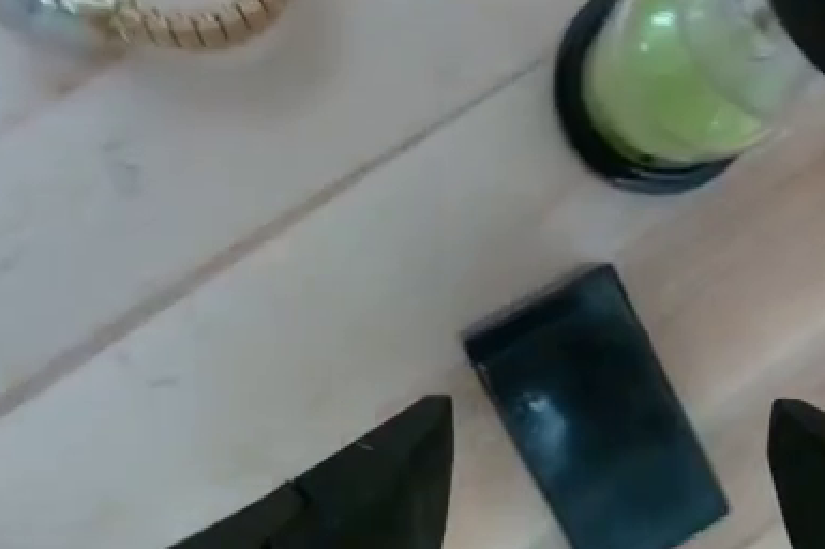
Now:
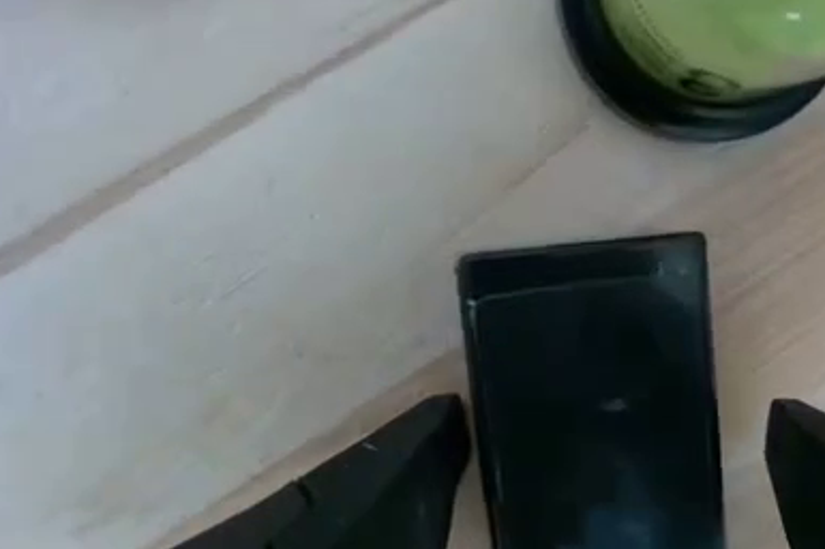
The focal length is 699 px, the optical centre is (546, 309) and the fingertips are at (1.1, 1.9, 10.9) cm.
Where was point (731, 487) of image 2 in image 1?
[702, 429]
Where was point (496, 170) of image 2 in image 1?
[517, 215]
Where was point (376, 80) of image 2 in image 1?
[431, 158]
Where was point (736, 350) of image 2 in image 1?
[688, 339]
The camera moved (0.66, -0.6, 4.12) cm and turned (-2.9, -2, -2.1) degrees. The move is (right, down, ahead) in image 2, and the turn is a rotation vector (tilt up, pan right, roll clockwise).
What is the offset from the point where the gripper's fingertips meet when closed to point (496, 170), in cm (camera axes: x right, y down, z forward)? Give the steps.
Match in image 1: (517, 215)
Lens distortion: small
Corrected for the turn = (517, 215) rotated by (2.9, 2, 2.1) degrees = (545, 178)
Disparity in x = 545 − 496 = 49 px
Pixels from centre = 545 − 546 = -1 px
Depth = (focal length × move right − pixels from centre × move ahead) / disparity = (699 × 0.66 − (-1) × 4.12) / 49 = (461.34 − (-4.12)) / 49 = 465.46 / 49 = 9.5 cm
Right of the camera = (x − centre x) × depth / focal length = (496 − 546) × 9.5 / 699 = -0.7 cm
Down from the camera = (y − centre y) × depth / focal length = (170 − 309) × 9.5 / 699 = -1.9 cm
From the fingertips = (right, down, depth) − fingertips = (-0.7, -1.9, 9.5) − (1.1, 1.9, 10.9) = (-1.8, -3.8, -1.4) cm
Between the fingers? no
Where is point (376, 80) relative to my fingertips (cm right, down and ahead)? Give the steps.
Match in image 1: (431, 158)
Lens distortion: small
Corrected for the turn = (431, 158) rotated by (2.9, 2, 2.1) degrees = (461, 118)
Disparity in x = 461 − 376 = 85 px
Pixels from centre = 461 − 546 = -85 px
Depth = (focal length × move right − pixels from centre × move ahead) / disparity = (699 × 0.66 − (-85) × 4.12) / 85 = (461.34 − (-350.2)) / 85 = 811.54 / 85 = 9.5 cm
Right of the camera = (x − centre x) × depth / focal length = (376 − 546) × 9.5 / 699 = -2.3 cm
Down from the camera = (y − centre y) × depth / focal length = (80 − 309) × 9.5 / 699 = -3.1 cm
From the fingertips = (right, down, depth) − fingertips = (-2.3, -3.1, 9.5) − (1.1, 1.9, 10.9) = (-3.4, -5.0, -1.4) cm
Between the fingers? no
